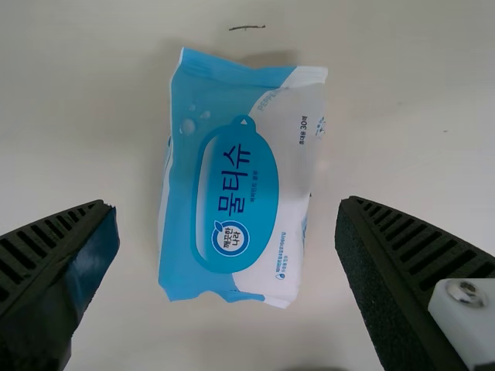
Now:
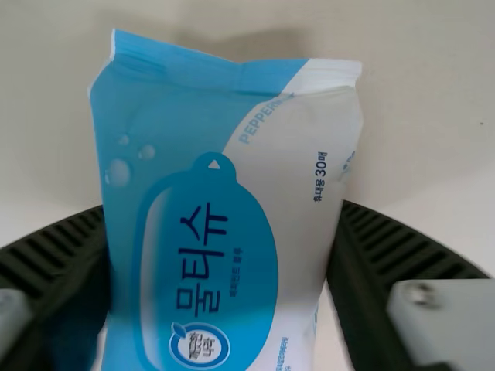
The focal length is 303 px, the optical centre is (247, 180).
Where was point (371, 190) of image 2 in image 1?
[333, 151]
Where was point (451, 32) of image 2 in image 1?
[372, 48]
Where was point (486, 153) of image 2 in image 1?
[405, 123]
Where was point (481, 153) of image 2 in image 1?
[402, 123]
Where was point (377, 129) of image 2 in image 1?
[333, 110]
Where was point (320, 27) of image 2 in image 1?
[292, 48]
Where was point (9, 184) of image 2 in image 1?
[86, 159]
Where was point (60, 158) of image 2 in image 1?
[123, 139]
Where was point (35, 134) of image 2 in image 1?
[106, 124]
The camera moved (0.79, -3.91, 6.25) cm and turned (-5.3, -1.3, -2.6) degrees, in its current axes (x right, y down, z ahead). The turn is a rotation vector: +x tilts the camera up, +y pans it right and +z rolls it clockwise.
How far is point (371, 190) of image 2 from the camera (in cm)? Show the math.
Same point in image 1: (333, 151)
Lens distortion: small
With the camera's turn undone = (333, 151) rotated by (5.3, 1.3, 2.6) degrees = (344, 126)
Shift in y = 126 - 190 = -64 px
Pixels from centre = 126 - 180 = -54 px
Depth = (focal length * move down - pixels from centre * move ahead) / shift = (303 * (-3.91) - (-54) * 6.25) / (-64) = (-1184.73 - (-337.5)) / (-64) = -847.23 / (-64) = 13.2 cm
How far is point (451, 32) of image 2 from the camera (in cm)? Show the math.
Same point in image 1: (372, 48)
Lens distortion: small
With the camera's turn undone = (372, 48) rotated by (5.3, 1.3, 2.6) degrees = (393, 18)
Shift in x = 393 - 451 = -58 px
Pixels from centre = 393 - 247 = 146 px
Depth = (focal length * move right - pixels from centre * move ahead) / shift = (303 * 0.79 - 146 * 6.25) / (-58) = (239.37 - 912.5) / (-58) = -673.13 / (-58) = 11.6 cm
